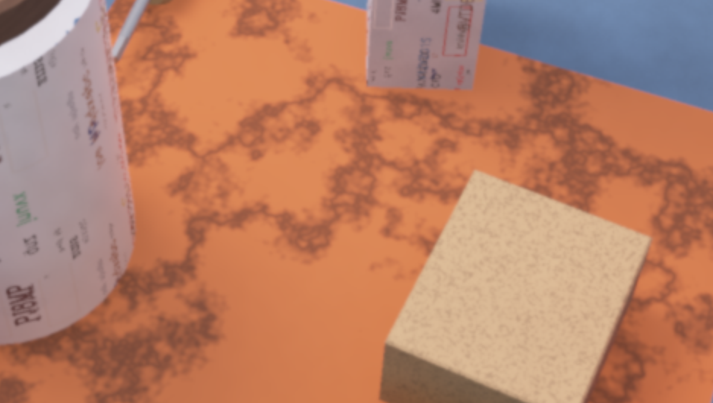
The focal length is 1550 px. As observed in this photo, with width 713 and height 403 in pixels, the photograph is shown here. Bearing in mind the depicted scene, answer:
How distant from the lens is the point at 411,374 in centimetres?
46.3

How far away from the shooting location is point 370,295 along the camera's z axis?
0.507 m

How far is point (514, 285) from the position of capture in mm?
468

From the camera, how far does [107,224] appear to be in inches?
18.53

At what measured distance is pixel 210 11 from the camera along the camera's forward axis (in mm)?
576
